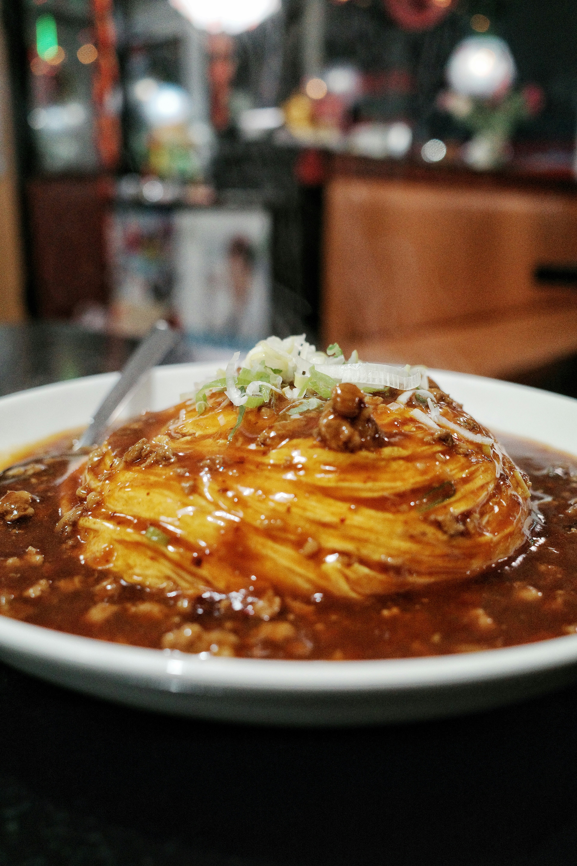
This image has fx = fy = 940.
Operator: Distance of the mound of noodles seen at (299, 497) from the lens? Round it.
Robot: 10 inches
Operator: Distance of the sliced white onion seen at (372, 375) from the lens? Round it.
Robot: 11 inches
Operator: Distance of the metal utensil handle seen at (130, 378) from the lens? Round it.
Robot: 15 inches
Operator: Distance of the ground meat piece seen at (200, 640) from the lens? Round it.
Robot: 9 inches
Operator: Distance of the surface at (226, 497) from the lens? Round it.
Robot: 10 inches
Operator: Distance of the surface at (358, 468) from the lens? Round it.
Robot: 10 inches
